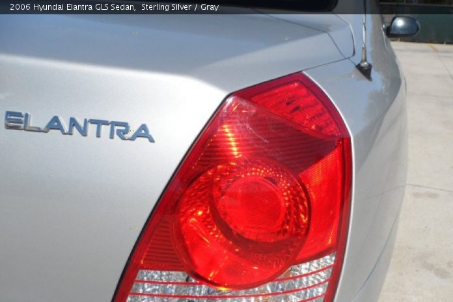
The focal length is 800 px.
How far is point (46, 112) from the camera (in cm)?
103.1
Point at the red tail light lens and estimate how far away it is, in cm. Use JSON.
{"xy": [248, 220], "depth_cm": 109.3}
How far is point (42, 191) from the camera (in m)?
1.052
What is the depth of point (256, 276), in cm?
112.0
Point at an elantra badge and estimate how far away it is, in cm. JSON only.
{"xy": [77, 125], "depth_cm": 103.1}
